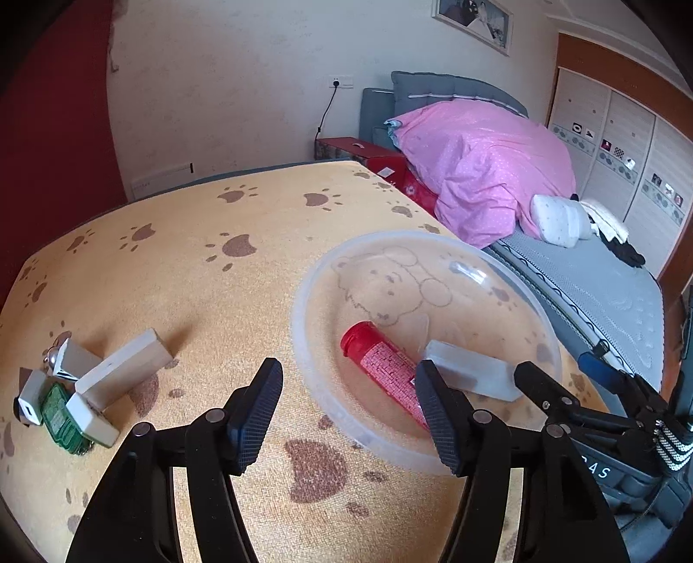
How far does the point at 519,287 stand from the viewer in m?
0.23

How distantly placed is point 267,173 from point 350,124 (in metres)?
1.41

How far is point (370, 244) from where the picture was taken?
0.25 meters

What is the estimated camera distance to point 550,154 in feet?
3.84

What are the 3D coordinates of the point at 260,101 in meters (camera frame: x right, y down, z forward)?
(-0.494, -1.093, 1.169)

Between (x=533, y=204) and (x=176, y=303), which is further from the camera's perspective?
(x=533, y=204)

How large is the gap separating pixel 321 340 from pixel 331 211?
0.21 metres

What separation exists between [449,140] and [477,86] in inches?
42.32

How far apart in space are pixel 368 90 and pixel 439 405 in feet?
6.07

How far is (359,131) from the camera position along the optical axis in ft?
5.11

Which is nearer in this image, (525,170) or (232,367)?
(232,367)

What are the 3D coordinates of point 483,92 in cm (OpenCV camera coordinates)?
(107.7, -159.7, 145.7)

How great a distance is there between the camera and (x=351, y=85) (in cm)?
131.5

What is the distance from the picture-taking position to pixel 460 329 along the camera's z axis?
22.6 cm

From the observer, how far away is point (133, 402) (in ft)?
0.47

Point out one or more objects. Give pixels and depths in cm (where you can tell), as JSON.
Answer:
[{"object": "white block", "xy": [472, 368], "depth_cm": 16.4}, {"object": "red wall", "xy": [48, 130]}, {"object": "white box", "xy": [126, 368], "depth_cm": 13.9}, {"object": "red tube", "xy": [381, 368], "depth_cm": 16.2}, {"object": "table", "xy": [195, 282], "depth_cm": 23.4}, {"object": "clear plastic bowl", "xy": [312, 364]}]

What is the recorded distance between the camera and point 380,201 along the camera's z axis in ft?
1.26

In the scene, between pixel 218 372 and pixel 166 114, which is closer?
pixel 218 372
